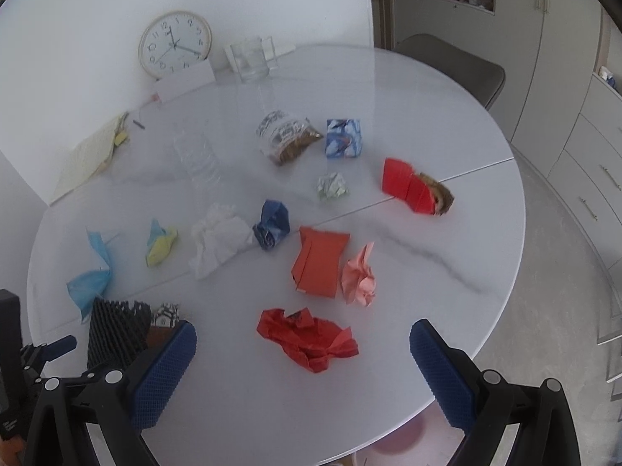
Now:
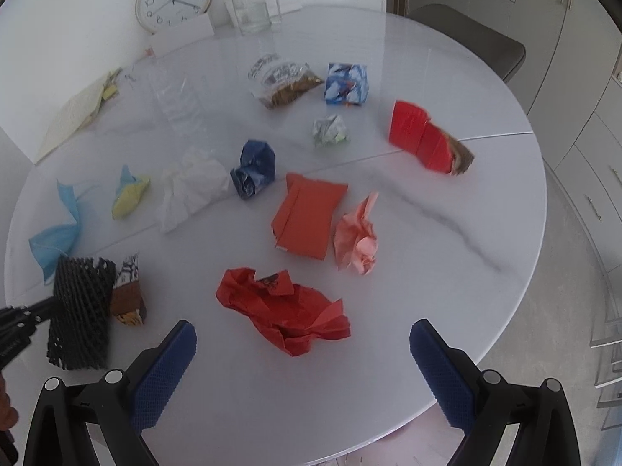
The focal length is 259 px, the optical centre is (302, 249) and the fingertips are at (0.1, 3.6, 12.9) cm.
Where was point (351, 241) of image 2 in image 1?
[355, 281]
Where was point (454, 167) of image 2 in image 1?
[437, 209]
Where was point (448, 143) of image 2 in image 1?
[431, 189]
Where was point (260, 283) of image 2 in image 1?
[289, 319]
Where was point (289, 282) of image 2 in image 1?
[309, 317]
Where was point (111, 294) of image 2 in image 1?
[148, 331]
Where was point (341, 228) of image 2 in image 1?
[346, 271]
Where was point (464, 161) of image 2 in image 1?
[446, 202]
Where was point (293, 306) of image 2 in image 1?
[314, 334]
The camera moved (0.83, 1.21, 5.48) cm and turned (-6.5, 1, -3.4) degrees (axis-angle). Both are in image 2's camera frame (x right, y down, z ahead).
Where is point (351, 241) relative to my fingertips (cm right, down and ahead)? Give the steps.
Same point in image 1: (355, 281)
Lens distortion: too large to triangulate
Depth by eye ≈ 19.4 cm
Right of the camera = (x - centre x) × depth / focal length = (351 - 302) × 19.4 / 259 = 3.7 cm
Down from the camera = (y - centre y) × depth / focal length = (241 - 249) × 19.4 / 259 = -0.6 cm
Offset = (right, down, depth) - fingertips = (3.7, -0.6, 19.4) - (0.1, 3.6, 12.9) = (3.6, -4.2, 6.5) cm
Is that point where the fingertips would close? no
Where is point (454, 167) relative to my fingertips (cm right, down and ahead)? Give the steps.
Same point in image 1: (437, 209)
Lens distortion: too large to triangulate
Depth by eye ≈ 20.7 cm
Right of the camera ≈ 14.5 cm
Down from the camera ≈ -7.9 cm
Offset = (right, down, depth) - fingertips = (14.5, -7.9, 20.7) - (0.1, 3.6, 12.9) = (14.4, -11.5, 7.8) cm
Is that point where the fingertips would close? no
